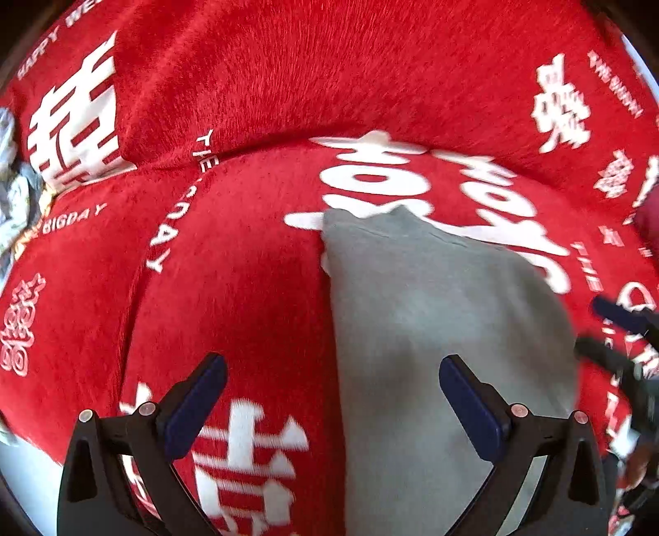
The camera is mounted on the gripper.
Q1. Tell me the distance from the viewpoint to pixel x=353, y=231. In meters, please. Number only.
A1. 0.198

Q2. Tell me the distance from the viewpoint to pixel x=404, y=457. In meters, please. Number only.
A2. 0.117

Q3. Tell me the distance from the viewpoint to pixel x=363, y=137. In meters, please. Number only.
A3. 0.327

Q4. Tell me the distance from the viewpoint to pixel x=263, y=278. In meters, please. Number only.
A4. 0.224

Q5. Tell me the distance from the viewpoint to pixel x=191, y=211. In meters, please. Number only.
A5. 0.283

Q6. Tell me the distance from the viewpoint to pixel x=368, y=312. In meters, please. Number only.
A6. 0.162

